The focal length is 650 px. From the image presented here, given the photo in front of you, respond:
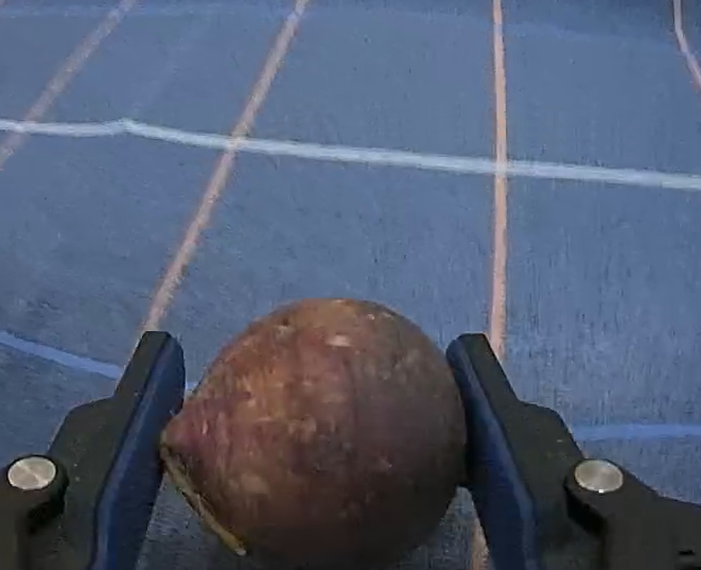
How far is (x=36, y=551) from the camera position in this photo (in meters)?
0.068

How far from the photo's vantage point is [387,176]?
0.667ft

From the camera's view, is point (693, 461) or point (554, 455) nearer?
point (554, 455)

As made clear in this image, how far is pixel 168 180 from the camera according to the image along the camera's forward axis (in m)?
0.204

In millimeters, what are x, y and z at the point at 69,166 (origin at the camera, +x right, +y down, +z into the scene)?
(-98, -39, 209)

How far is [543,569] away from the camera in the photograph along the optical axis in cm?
7.0

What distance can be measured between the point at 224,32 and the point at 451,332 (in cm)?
17.3

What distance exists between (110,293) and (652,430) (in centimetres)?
14.7

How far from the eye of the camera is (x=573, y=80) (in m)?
0.234

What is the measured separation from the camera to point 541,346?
16.2 cm

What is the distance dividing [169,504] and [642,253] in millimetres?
144

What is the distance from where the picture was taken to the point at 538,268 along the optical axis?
17.8 cm

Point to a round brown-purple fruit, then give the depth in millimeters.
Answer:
(319,458), 88 millimeters

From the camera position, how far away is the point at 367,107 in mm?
226

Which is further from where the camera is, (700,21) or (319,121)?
(700,21)

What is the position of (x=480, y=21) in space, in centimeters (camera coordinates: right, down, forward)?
(5.8, -11.2, 26.2)

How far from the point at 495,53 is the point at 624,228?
0.101 metres

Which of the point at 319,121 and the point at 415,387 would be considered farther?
the point at 319,121
